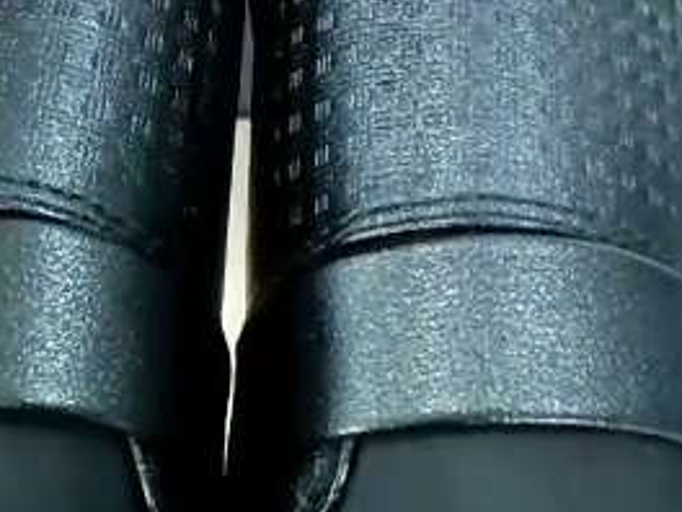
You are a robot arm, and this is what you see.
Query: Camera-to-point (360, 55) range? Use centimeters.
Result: 12.0 cm
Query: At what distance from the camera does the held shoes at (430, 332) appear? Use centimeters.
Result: 10.4 cm
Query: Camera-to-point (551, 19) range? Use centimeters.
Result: 11.5 cm
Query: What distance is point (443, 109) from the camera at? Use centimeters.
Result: 11.4 cm
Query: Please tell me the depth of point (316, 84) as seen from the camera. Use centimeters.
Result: 12.4 cm
